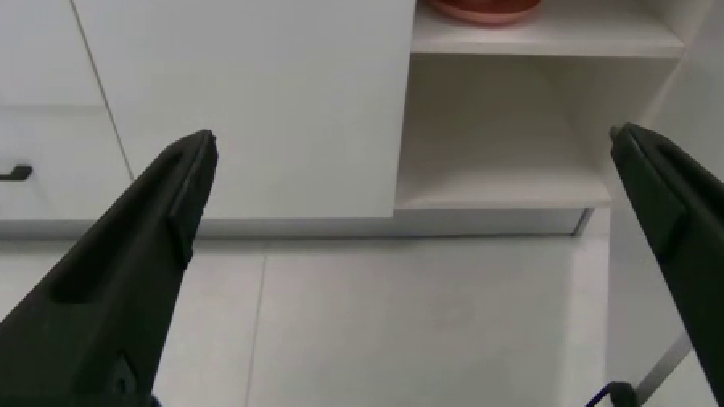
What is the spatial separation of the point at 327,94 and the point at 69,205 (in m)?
0.428

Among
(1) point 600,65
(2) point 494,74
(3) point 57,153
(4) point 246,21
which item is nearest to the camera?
(4) point 246,21

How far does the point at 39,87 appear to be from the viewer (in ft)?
2.165

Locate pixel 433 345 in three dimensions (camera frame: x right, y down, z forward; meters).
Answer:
(0.110, 0.215, 0.809)

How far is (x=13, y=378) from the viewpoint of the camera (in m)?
0.069

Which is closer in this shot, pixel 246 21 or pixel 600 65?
pixel 246 21

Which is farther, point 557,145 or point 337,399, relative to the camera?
point 557,145

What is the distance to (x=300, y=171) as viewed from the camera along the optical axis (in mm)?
766

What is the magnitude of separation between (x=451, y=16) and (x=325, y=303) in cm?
47.3

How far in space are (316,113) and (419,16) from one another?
19.2 centimetres

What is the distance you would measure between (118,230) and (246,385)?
2.364ft

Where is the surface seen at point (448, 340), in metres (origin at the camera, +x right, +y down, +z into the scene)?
(0.133, 0.210, 0.816)

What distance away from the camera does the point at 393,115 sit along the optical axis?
2.323 ft

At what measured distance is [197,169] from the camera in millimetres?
115

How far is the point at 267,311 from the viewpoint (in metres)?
0.836

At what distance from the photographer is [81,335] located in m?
0.074

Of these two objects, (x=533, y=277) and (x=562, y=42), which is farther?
(x=533, y=277)

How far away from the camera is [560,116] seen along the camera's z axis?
3.245ft

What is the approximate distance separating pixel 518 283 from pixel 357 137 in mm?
386

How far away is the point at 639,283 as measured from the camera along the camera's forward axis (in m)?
0.895

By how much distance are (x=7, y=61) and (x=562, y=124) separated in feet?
2.865

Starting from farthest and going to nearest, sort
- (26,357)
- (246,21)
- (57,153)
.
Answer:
(57,153), (246,21), (26,357)

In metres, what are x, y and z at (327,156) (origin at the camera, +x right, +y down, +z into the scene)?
(-0.049, -0.066, 0.751)
